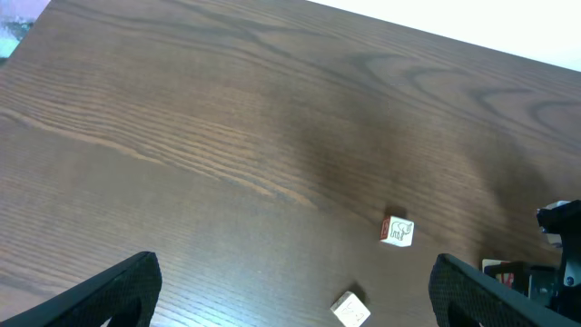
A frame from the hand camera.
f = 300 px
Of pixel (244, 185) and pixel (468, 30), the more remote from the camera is pixel (468, 30).
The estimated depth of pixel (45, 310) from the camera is 5.9 cm.
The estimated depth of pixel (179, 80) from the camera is 44.7 cm.
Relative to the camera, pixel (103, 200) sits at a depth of 38.4 cm.
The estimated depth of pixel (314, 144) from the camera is 42.6 cm.
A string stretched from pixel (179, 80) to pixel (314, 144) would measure 22.8 cm.
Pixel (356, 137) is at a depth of 43.3 cm.
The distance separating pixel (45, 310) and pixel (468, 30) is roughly 60.2 cm.
